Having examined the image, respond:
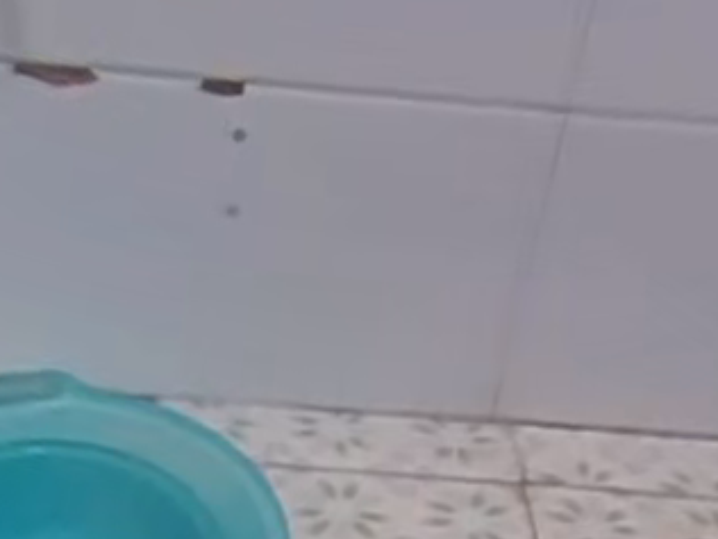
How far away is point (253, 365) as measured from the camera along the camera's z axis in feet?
4.419

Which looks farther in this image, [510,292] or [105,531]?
[510,292]

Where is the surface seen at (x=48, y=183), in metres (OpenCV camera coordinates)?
(-0.255, -0.071, 1.175)

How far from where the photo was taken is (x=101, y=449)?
40.51 inches

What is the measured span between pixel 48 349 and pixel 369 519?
38.1 centimetres

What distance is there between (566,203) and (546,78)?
0.149 meters

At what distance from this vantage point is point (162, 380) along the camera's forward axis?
1.358 meters

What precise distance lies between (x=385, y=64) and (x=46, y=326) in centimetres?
44.9

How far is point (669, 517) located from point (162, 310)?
47.4cm

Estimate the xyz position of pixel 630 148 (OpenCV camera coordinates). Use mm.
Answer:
(207, -91, 1118)

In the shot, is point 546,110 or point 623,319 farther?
point 623,319

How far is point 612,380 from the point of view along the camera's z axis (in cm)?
132.8

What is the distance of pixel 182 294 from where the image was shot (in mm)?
1278

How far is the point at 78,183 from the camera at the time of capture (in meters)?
1.173

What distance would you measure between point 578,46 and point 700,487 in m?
0.409

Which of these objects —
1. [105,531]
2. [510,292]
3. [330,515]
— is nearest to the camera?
[105,531]

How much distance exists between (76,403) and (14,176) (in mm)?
231

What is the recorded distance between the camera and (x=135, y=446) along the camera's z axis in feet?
3.389

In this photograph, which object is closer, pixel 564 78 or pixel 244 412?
pixel 564 78

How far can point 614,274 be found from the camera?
4.053 feet

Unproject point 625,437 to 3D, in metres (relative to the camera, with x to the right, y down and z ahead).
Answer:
(0.228, 0.144, 1.244)

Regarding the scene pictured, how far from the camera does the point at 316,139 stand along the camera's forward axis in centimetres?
111.4

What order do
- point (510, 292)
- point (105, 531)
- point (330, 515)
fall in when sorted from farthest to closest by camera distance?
point (510, 292)
point (330, 515)
point (105, 531)
